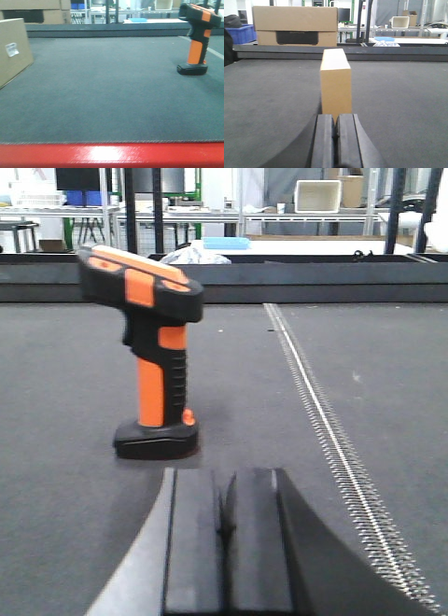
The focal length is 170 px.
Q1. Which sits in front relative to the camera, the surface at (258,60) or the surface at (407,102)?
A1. the surface at (407,102)

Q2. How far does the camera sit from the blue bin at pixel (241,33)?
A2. 170.5 cm

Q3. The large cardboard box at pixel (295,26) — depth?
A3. 94.1 cm

